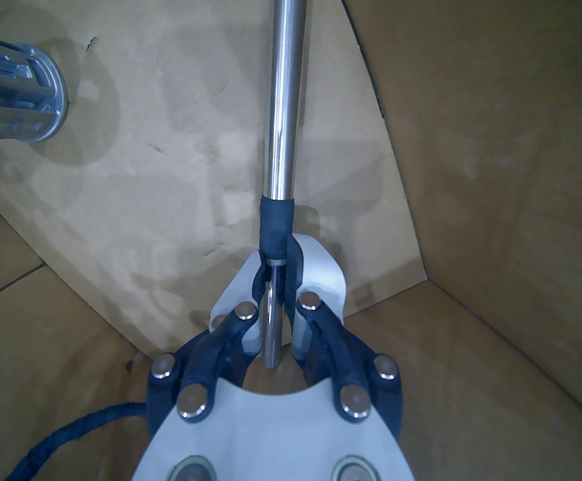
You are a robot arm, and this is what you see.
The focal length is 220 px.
With pixel x=279, y=240 set to zero depth, pixel x=59, y=297 sits at 34 millimetres.
Going straight from pixel x=220, y=83 to pixel x=247, y=193 covers 63 millimetres.
The camera sees pixel x=220, y=83 at a depth of 114 millimetres.
